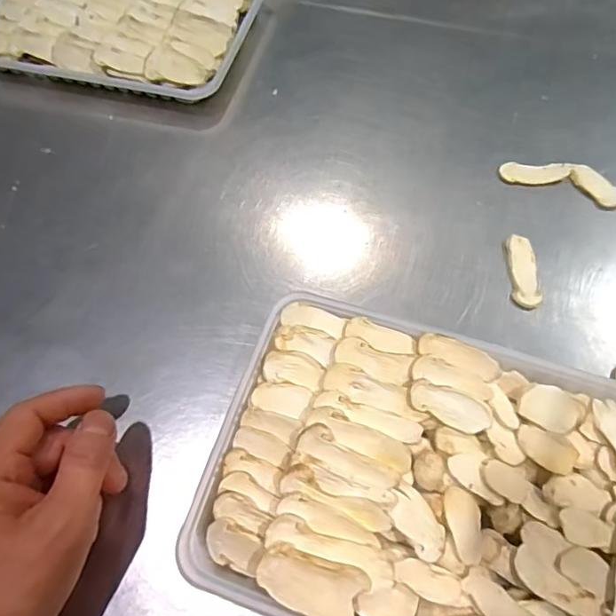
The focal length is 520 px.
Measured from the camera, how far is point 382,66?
435 mm

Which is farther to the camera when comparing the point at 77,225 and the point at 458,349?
the point at 77,225

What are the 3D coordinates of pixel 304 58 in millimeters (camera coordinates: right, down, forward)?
(-3, -214, 425)

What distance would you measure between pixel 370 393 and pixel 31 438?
172 millimetres

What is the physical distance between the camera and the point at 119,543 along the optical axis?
0.298m

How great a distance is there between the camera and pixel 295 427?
28.8cm

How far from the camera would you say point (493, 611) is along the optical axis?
25.4 cm

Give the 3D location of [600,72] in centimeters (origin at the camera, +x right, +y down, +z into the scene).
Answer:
(25.4, -20.4, 41.9)

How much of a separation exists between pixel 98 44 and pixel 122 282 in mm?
201

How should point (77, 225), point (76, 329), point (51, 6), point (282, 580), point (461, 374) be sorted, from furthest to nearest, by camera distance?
point (51, 6) > point (77, 225) > point (76, 329) > point (461, 374) > point (282, 580)

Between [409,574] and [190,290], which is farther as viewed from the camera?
[190,290]

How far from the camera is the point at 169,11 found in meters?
0.421

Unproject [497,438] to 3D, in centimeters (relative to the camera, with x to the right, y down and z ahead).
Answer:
(10.3, 7.0, 28.5)

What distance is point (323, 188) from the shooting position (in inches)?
16.15

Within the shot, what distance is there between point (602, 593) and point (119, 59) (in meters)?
0.465

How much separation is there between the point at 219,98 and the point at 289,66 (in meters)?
0.067

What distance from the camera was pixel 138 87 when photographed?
410mm

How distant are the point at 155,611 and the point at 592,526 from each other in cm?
22.5

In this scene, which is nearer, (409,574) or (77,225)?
(409,574)

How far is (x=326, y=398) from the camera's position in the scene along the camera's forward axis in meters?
0.286

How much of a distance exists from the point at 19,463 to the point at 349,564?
0.537 ft

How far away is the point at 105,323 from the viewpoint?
1.146 ft

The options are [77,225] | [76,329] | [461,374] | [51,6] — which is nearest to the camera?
[461,374]
